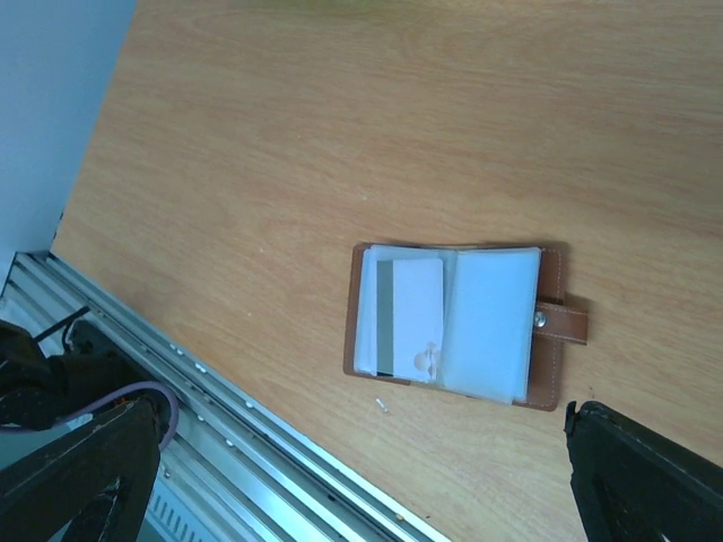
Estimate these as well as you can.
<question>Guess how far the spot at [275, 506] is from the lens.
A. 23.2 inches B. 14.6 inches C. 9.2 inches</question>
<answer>B</answer>
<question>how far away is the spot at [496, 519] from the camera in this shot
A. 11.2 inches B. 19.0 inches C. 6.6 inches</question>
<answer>A</answer>
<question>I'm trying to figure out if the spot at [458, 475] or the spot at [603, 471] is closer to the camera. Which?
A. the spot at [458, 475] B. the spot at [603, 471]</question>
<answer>B</answer>
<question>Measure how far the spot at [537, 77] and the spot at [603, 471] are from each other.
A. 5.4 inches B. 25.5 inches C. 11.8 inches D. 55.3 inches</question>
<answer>C</answer>
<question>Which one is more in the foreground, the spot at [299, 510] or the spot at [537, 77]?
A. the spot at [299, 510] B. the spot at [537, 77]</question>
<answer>B</answer>
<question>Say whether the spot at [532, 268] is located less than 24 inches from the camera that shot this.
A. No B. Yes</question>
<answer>B</answer>
